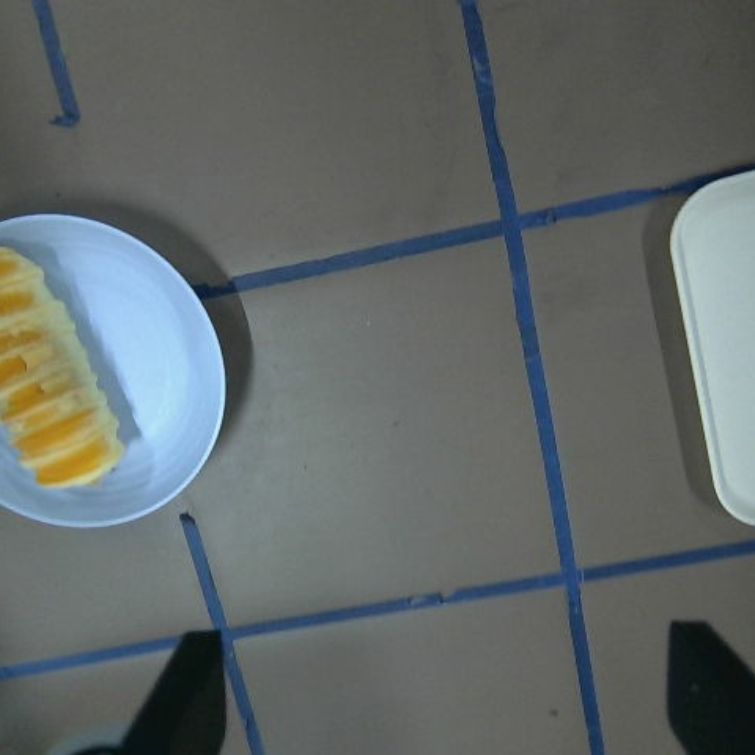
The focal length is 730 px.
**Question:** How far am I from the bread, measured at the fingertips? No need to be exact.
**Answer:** Approx. 0.37 m.

